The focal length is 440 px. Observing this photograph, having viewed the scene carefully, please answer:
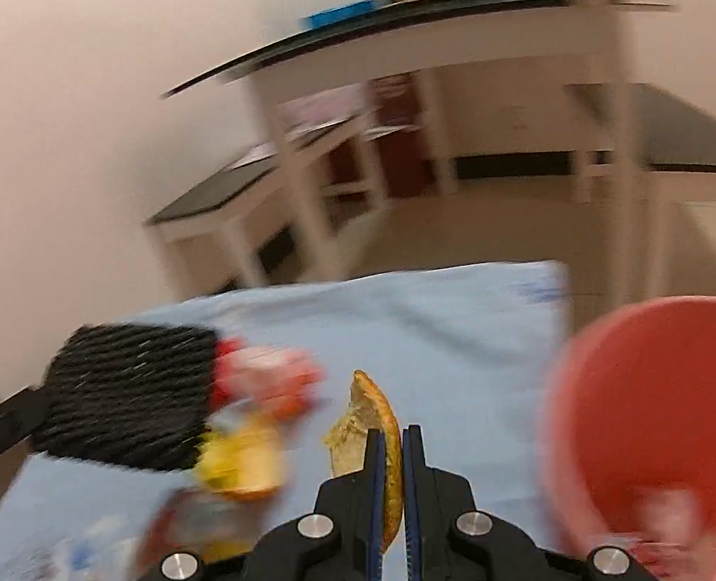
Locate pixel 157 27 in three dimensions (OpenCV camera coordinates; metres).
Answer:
(-0.644, -0.841, 1.101)

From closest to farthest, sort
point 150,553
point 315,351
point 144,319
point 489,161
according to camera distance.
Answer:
point 150,553 → point 315,351 → point 144,319 → point 489,161

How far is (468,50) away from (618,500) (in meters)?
0.60

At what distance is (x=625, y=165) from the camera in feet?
1.85

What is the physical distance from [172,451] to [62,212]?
1036mm

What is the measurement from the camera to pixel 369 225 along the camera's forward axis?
5.737 ft

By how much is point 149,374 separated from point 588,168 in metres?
1.62

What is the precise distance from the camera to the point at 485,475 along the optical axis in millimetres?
221

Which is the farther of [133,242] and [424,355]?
[133,242]

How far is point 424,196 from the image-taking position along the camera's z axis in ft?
6.02

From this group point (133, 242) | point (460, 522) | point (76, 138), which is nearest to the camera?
point (460, 522)

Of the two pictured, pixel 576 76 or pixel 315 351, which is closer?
pixel 315 351

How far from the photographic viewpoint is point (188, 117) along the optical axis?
1.27m

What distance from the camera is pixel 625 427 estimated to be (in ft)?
0.85

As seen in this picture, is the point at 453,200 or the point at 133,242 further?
the point at 453,200

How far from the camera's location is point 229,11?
4.477ft

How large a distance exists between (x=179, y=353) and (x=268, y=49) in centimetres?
51.1

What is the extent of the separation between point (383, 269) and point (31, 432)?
132.3cm

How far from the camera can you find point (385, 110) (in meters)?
1.69

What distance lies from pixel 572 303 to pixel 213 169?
118.4 cm

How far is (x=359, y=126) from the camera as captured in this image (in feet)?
5.36

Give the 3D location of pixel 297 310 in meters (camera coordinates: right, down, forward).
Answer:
(-0.058, 0.019, 0.417)

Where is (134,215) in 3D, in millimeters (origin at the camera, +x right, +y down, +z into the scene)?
(-633, -223, 1115)
